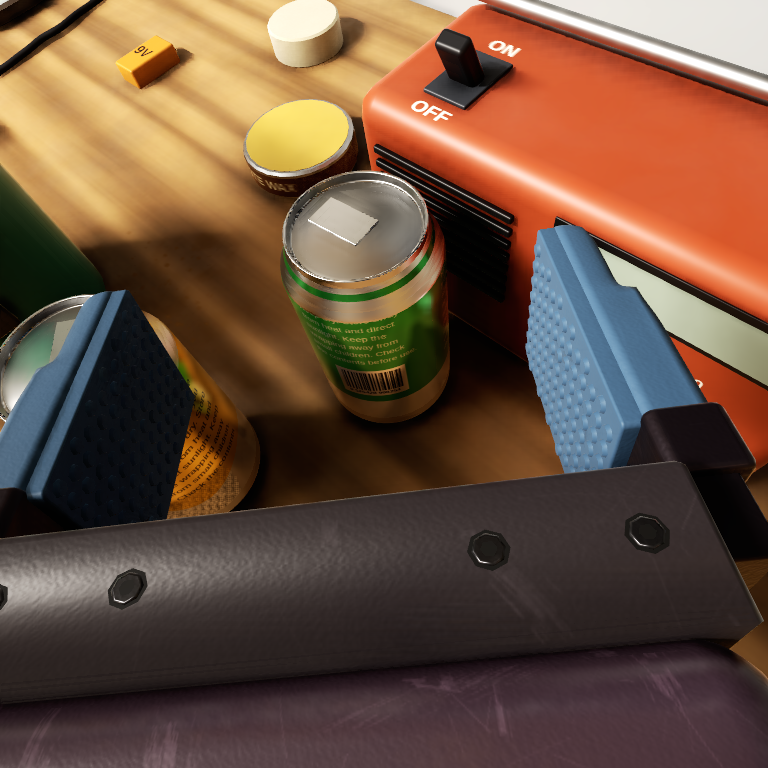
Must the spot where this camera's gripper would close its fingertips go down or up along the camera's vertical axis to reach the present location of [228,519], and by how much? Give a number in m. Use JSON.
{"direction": "down", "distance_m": 0.032}

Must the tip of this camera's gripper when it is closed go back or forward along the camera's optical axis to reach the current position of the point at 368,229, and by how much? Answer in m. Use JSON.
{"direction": "forward", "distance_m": 0.069}

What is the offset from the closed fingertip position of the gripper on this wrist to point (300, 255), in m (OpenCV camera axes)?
(-0.021, -0.033, 0.068)

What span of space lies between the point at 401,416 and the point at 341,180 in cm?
11.8

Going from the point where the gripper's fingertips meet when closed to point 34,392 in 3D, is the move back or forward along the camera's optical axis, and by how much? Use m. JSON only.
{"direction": "back", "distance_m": 0.031}

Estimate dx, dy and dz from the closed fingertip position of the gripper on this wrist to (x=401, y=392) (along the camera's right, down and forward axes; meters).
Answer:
(0.018, 0.019, 0.121)

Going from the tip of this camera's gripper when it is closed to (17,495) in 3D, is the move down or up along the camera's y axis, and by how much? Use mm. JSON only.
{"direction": "down", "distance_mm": 32}

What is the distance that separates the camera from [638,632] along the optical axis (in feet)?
0.178

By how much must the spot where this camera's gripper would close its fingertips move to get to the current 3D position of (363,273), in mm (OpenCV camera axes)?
(2, -24, 61)

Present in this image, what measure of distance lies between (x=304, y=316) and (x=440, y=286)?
0.178 ft

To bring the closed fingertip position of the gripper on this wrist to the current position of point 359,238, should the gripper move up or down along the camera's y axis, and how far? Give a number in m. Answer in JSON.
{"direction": "up", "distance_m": 0.038}

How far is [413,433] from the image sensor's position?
28.9cm

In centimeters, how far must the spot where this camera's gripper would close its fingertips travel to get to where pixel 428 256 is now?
7.9

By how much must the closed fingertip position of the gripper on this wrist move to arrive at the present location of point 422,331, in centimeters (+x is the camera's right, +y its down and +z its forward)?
(2.5, -0.7, 8.8)

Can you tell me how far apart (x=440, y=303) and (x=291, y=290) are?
0.196 feet

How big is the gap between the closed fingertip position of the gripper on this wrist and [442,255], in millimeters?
88

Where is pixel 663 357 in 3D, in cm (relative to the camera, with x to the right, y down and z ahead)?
(4.4, -0.4, 8.5)

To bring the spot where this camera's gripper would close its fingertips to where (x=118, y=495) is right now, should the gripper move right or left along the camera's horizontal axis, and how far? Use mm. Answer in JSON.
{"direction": "left", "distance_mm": 42}

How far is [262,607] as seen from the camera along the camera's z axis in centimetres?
6.1

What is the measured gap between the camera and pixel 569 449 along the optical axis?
0.109m
